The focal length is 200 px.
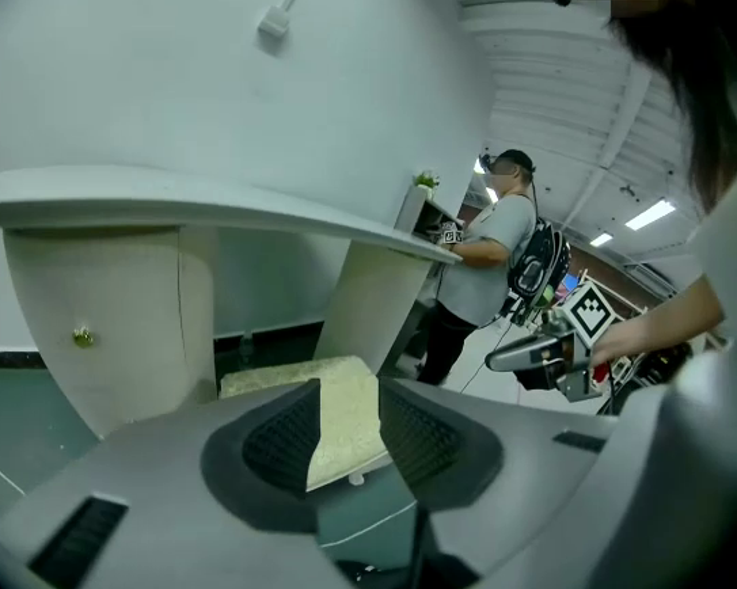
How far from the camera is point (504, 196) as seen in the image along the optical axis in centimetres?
89.4

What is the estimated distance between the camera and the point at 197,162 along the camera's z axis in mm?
427

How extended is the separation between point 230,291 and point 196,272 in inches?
22.35

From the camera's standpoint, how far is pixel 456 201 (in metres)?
1.75

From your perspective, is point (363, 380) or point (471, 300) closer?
point (363, 380)

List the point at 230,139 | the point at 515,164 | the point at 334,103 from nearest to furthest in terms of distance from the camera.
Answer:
the point at 230,139 → the point at 334,103 → the point at 515,164

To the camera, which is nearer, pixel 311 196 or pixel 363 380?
pixel 363 380

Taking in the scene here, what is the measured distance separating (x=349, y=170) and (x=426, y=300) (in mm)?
813

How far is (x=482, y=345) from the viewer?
221.6 centimetres

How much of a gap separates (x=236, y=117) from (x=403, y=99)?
86.1 centimetres

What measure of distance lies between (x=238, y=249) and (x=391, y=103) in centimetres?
100.6

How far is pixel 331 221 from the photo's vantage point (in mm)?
273

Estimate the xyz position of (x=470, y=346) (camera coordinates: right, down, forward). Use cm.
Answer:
(111.0, 57.7, 213.1)

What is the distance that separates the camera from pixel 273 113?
0.50 m

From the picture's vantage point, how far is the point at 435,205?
129.7 cm

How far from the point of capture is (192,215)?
13.8cm

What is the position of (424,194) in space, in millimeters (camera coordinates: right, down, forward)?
(350, -606, 1159)

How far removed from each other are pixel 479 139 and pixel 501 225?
1.49 metres

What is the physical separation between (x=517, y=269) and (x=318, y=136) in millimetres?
1072

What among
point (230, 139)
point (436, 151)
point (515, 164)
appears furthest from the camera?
point (436, 151)

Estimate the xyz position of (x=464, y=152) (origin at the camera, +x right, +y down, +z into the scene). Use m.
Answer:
(0.864, -1.209, 1.475)

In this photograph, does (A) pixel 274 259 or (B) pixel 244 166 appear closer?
(B) pixel 244 166

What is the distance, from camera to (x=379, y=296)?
0.64 metres
